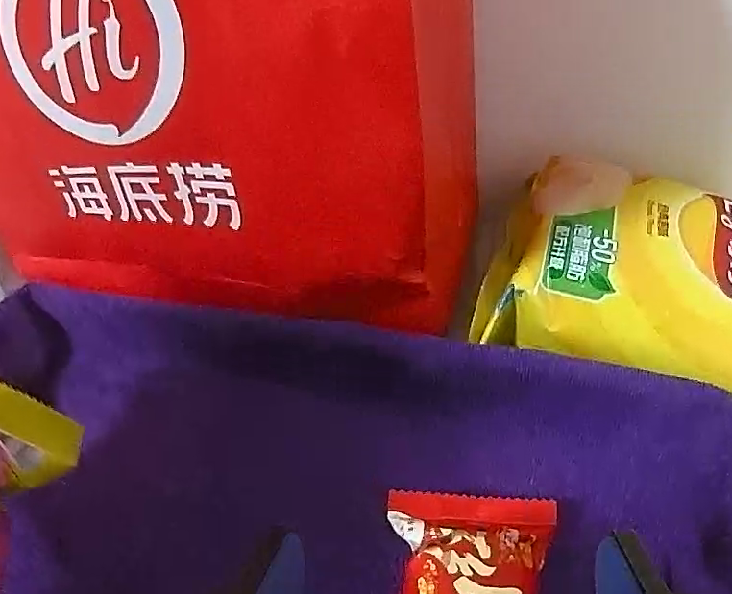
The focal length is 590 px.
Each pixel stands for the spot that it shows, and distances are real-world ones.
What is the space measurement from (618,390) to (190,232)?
0.166 m

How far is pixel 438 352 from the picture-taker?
0.689 feet

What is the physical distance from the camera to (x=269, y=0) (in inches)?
5.59

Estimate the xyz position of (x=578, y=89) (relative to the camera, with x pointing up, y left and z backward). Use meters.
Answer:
(0.098, -0.093, -0.247)

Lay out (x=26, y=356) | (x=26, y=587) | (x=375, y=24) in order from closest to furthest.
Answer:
1. (x=375, y=24)
2. (x=26, y=587)
3. (x=26, y=356)

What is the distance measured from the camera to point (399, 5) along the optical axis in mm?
132

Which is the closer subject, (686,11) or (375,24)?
(375,24)

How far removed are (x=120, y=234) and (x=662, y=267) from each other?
219mm

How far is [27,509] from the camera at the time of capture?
8.58 inches

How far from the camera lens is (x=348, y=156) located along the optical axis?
17.3 centimetres

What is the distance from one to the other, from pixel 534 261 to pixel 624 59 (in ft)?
0.347

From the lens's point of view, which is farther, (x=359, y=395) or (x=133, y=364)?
(x=133, y=364)

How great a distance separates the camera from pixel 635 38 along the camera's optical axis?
221 mm

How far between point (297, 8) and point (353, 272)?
94mm

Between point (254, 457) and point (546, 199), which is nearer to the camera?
point (254, 457)

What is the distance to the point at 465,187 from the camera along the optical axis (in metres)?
0.249

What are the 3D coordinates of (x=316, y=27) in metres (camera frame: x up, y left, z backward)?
(0.071, 0.015, -0.144)

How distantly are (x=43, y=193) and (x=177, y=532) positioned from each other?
0.500 ft

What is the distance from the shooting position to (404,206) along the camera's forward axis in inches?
7.08

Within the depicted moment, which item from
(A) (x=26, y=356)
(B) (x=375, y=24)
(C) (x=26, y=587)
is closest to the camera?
(B) (x=375, y=24)

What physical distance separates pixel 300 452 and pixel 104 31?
0.540 feet

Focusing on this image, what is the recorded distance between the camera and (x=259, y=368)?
0.237 m

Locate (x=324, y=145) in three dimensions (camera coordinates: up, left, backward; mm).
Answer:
(45, 13, -172)
